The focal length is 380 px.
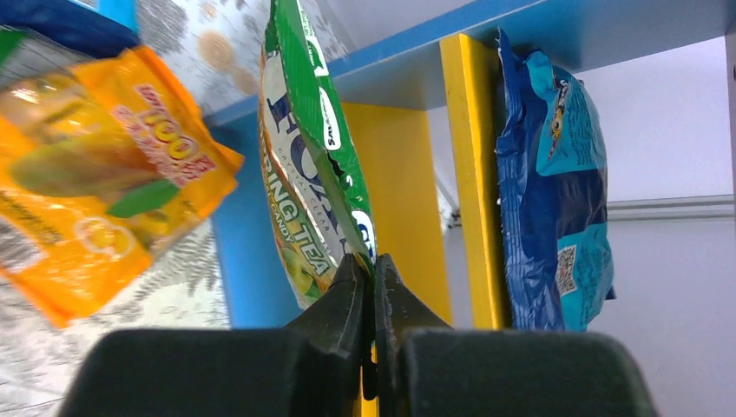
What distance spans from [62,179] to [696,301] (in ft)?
2.359

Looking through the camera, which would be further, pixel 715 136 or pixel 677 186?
pixel 677 186

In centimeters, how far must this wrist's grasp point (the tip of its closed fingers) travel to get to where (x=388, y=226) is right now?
20.7

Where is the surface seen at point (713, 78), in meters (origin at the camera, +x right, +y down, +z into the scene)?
(0.413, -0.162, 0.448)

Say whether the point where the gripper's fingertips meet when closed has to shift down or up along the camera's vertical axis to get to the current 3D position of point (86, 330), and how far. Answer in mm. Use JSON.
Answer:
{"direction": "down", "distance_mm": 72}

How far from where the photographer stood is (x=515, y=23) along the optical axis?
0.606 ft

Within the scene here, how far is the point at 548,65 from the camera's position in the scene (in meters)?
0.211

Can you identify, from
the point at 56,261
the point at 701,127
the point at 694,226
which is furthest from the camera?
the point at 694,226

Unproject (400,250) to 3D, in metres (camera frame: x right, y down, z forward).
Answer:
(0.028, 0.037, 0.369)

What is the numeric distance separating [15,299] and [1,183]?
0.098 metres

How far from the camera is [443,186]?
748 mm

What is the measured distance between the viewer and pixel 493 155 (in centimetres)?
21.2

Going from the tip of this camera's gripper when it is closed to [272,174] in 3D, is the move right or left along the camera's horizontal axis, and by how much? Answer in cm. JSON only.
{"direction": "left", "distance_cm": 4.0}

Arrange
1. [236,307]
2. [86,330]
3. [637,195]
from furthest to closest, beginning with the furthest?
[637,195] → [236,307] → [86,330]

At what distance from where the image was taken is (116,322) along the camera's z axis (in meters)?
0.301

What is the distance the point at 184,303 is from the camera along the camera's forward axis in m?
0.345

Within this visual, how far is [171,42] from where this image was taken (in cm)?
34.8

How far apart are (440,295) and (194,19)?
0.385 m

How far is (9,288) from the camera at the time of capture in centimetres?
25.4

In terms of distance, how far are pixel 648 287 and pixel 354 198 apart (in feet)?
2.023

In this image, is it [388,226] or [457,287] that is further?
[457,287]

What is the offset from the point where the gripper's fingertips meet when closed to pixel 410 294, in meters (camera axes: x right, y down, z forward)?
(0.011, 0.003, -0.052)

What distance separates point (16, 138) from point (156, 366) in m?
0.268

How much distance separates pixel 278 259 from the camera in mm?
417

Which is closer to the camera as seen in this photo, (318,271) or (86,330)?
(318,271)

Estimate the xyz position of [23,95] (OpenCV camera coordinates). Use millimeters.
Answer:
(-215, -72, 229)

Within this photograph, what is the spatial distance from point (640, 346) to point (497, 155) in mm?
506
